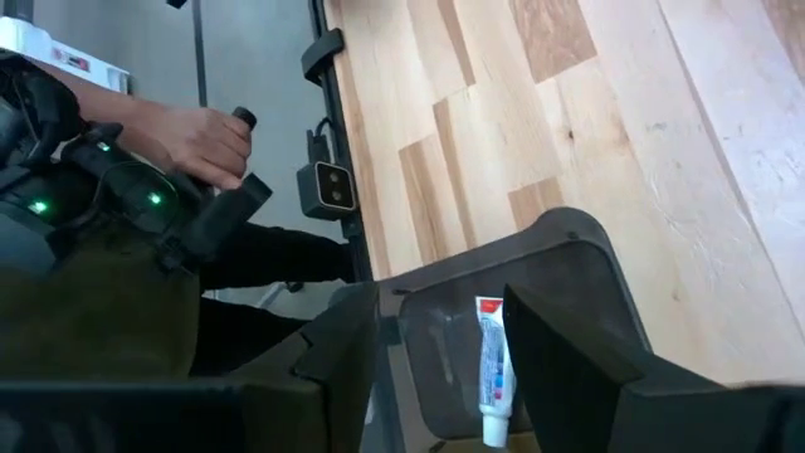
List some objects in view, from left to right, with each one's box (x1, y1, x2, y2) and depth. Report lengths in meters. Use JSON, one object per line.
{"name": "dark plastic tray", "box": [376, 208, 649, 452], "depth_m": 0.341}
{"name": "white toothpaste tube", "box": [475, 297, 516, 448], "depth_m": 0.286}

